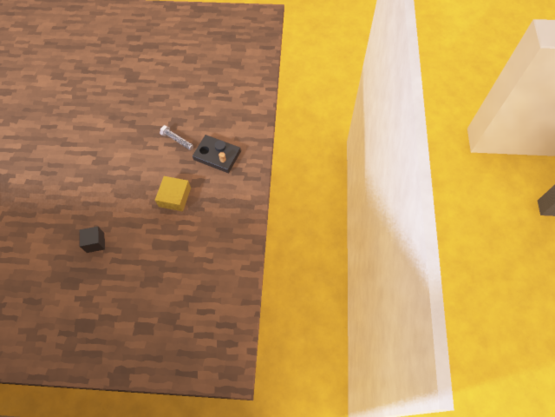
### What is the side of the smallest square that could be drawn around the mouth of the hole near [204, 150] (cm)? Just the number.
2.5

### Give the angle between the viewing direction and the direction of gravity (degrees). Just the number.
26

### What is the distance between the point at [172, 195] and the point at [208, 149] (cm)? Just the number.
16.6

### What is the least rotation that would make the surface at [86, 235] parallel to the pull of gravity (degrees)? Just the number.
90

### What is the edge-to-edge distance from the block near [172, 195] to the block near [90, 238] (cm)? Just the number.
13.8

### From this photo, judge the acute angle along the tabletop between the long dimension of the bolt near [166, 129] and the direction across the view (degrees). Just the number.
36

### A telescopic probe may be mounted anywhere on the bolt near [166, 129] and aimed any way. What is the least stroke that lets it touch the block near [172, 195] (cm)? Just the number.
9.8

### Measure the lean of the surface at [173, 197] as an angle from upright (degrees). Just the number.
90

